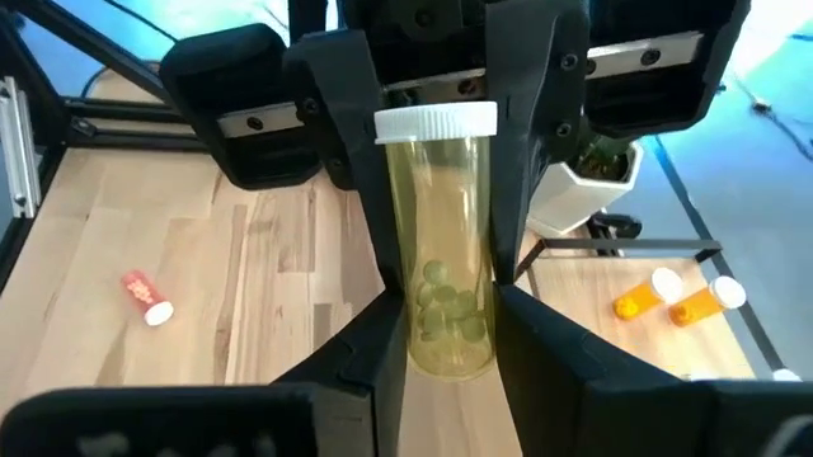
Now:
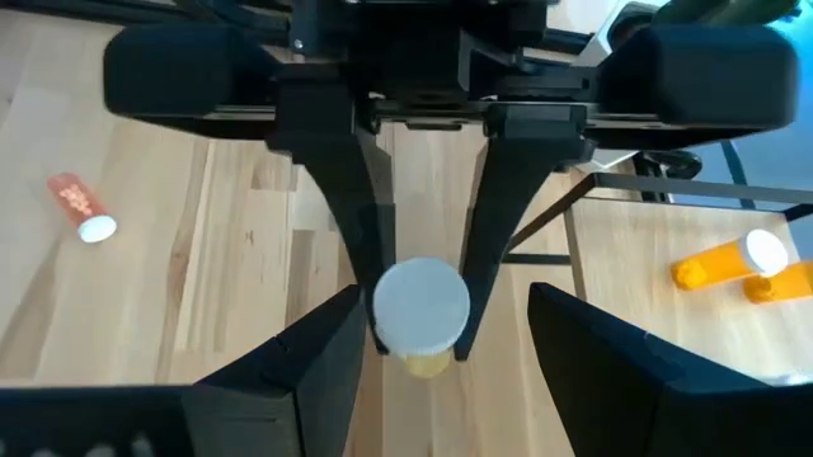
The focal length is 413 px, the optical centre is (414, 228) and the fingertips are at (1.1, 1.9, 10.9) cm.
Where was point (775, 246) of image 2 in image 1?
[674, 279]
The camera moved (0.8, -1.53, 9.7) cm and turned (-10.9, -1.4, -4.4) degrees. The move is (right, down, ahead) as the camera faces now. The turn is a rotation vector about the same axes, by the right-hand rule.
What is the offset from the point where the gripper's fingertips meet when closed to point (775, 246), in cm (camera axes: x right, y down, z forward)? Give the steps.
In image 1: (674, 279)
Lens distortion: small
With the camera's turn undone = (674, 279) rotated by (10.9, 1.4, 4.4) degrees = (684, 221)
Shift in x = 684 - 775 = -91 px
Pixels from centre = 684 - 414 = 270 px
Depth = (focal length · move right - pixels from centre · move ahead) / shift = (413 · 0.8 - 270 · 9.7) / (-91) = (330.4 - 2619) / (-91) = -2288.6 / (-91) = 25.1 cm
Right of the camera ≈ 22.2 cm
Down from the camera ≈ 1.1 cm
Offset = (right, down, depth) - fingertips = (22.2, 1.1, 25.1) - (1.1, 1.9, 10.9) = (21.1, -0.8, 14.2) cm
If I closed now, would that point be between the fingertips? no
